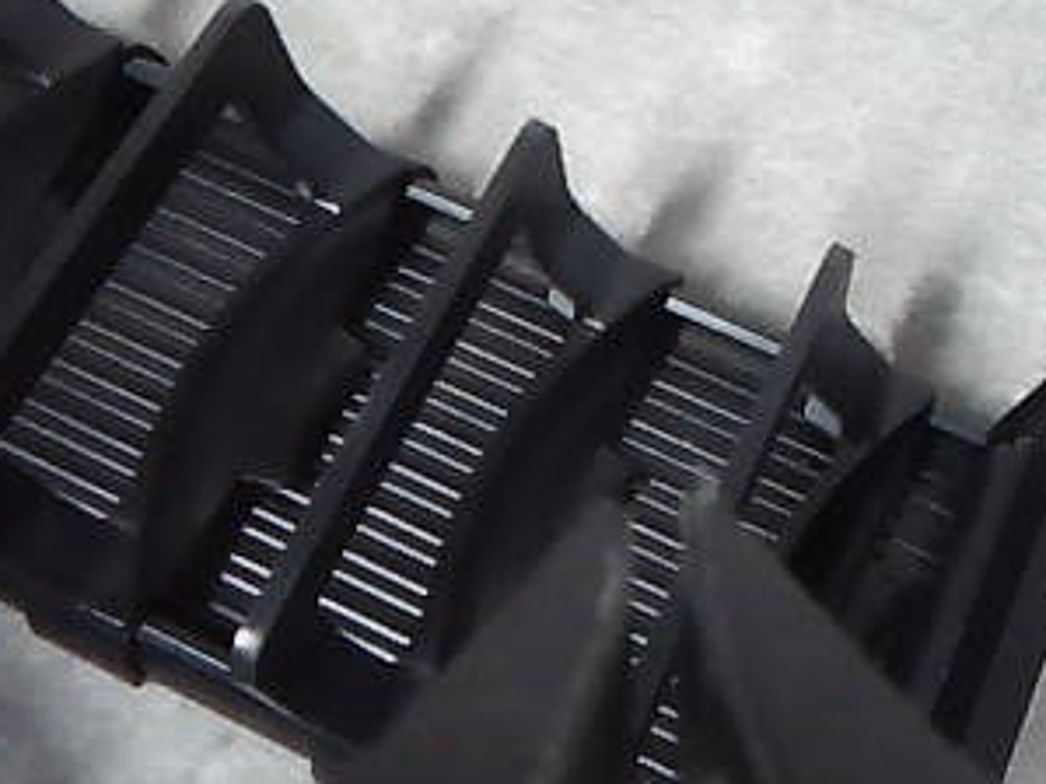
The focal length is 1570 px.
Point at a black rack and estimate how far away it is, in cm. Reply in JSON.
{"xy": [50, 309], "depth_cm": 26.8}
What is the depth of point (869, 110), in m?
0.366
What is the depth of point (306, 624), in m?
0.253
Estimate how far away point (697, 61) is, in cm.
37.2
